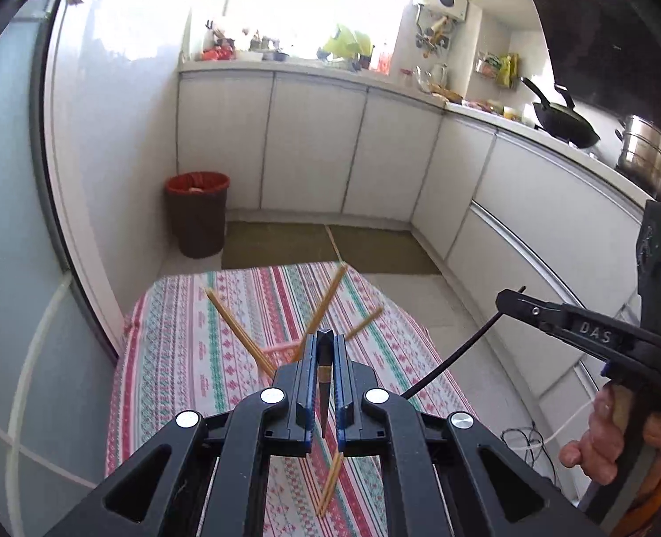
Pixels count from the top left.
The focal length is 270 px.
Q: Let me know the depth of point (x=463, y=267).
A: 1.068 meters
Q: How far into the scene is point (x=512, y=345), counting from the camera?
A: 0.778 meters
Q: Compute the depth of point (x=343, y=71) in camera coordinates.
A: 0.921 meters
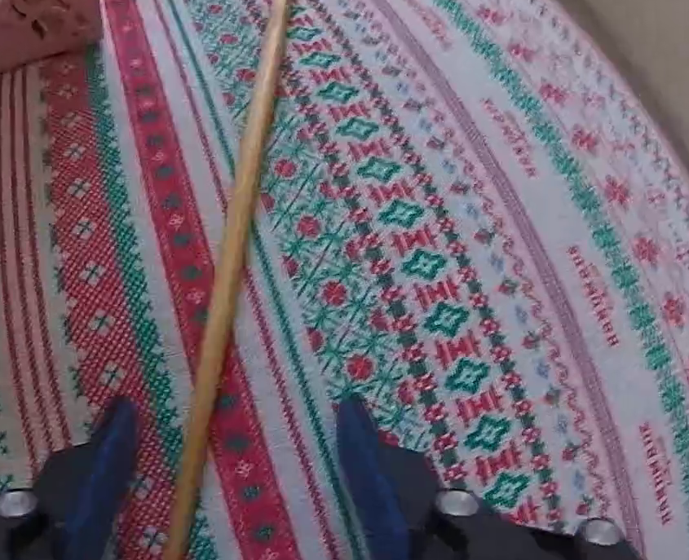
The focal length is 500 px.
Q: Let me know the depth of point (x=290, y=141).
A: 0.166 meters
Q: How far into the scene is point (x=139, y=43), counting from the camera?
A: 0.170 meters
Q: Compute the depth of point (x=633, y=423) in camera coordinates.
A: 0.160 meters
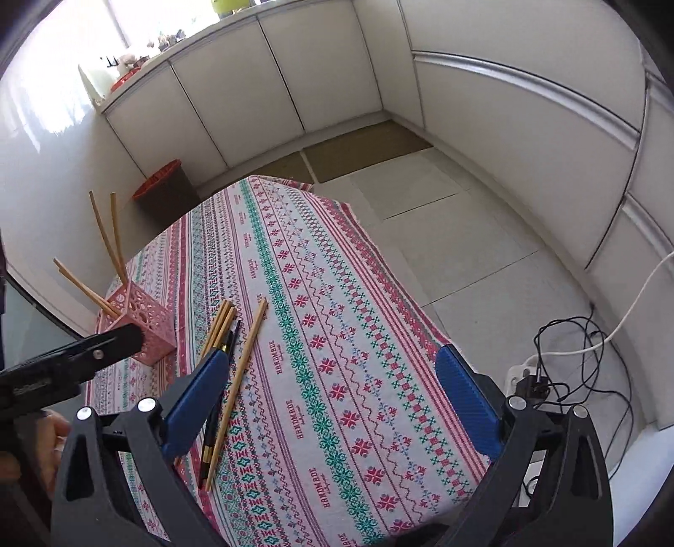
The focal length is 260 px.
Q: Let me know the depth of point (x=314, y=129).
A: 1.092 meters
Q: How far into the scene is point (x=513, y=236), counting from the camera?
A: 0.558 meters
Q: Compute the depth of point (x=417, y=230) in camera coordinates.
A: 0.663 meters
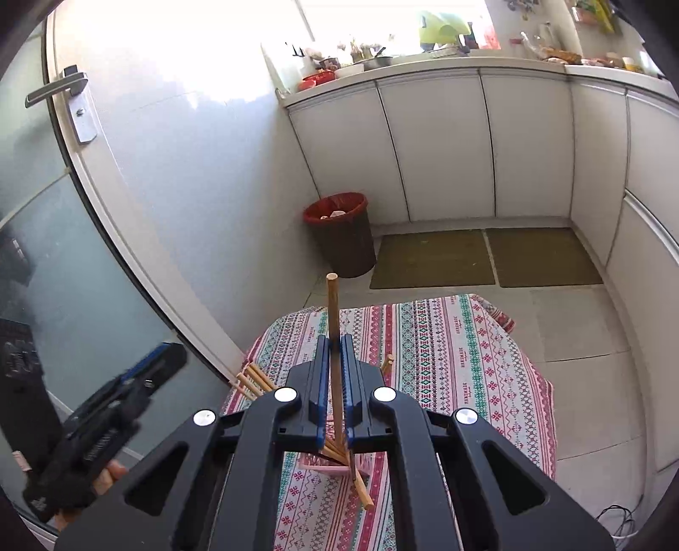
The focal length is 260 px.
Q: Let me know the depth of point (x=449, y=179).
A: 0.957 meters
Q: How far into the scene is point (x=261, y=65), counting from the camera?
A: 0.768 meters
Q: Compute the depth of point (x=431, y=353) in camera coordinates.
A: 0.446 meters
